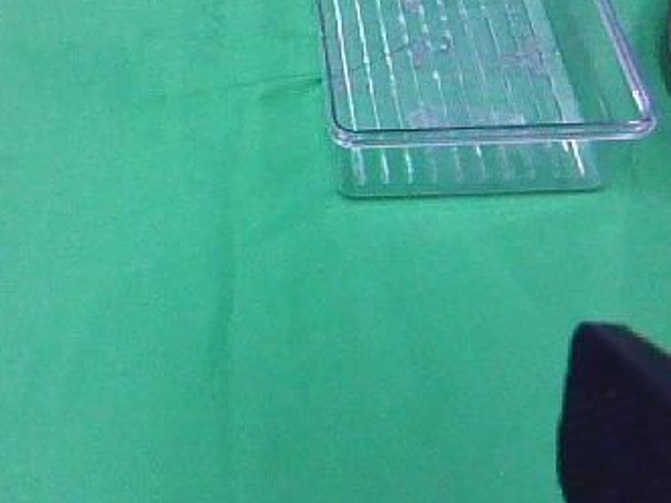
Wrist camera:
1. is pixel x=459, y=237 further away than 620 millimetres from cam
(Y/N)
N
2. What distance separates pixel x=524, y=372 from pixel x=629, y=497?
Approximately 298 millimetres
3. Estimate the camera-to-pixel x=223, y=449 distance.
Approximately 379 millimetres
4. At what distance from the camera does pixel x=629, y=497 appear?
Approximately 111 millimetres
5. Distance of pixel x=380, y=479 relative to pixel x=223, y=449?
Approximately 58 millimetres
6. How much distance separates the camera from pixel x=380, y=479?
Approximately 377 millimetres
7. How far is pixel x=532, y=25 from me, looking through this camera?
Approximately 515 millimetres
